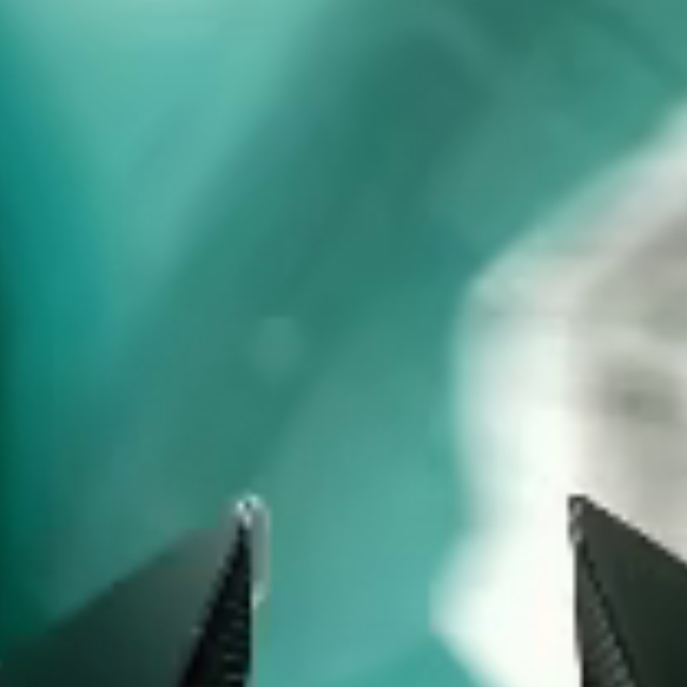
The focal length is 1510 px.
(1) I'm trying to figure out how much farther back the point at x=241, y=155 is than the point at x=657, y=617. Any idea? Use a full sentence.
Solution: Subtracting the depth of the point at x=657, y=617 from that of the point at x=241, y=155 gives 201 millimetres.
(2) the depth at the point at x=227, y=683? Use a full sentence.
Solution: The distance between the lens and the point at x=227, y=683 is 151 millimetres.
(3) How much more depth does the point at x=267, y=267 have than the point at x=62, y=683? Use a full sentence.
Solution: From the viewpoint, the point at x=267, y=267 is farther than the point at x=62, y=683 by approximately 209 millimetres.
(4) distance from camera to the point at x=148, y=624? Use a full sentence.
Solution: The range from the camera to the point at x=148, y=624 is 134 millimetres.
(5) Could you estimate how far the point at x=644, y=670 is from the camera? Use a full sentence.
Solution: From where the picture was taken, the point at x=644, y=670 is about 129 millimetres away.
